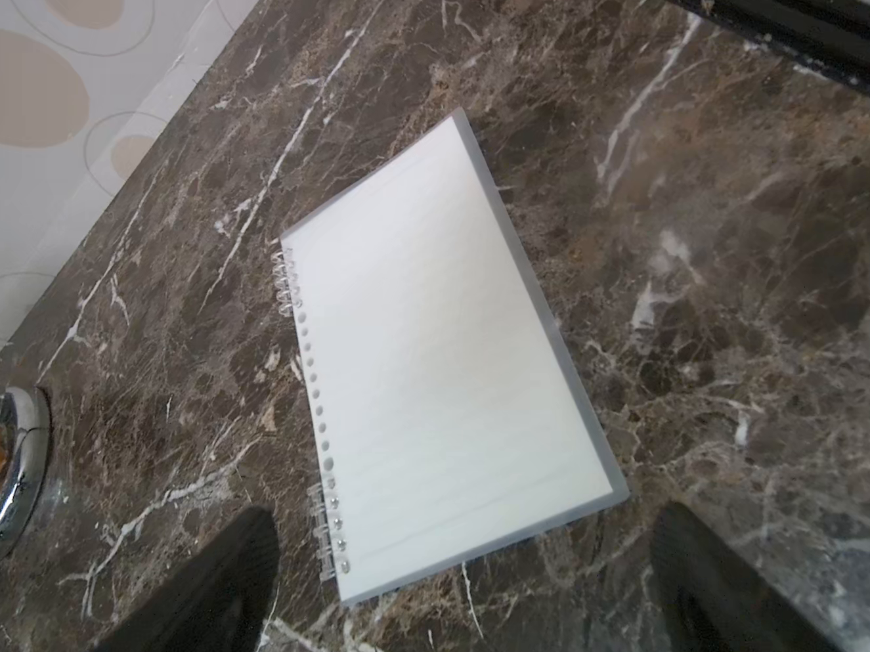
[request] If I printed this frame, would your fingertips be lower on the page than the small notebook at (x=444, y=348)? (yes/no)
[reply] yes
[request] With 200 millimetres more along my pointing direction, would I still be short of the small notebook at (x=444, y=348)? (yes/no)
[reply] no
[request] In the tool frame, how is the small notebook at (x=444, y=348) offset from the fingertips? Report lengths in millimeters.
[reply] left by 12, down by 50 and forward by 133
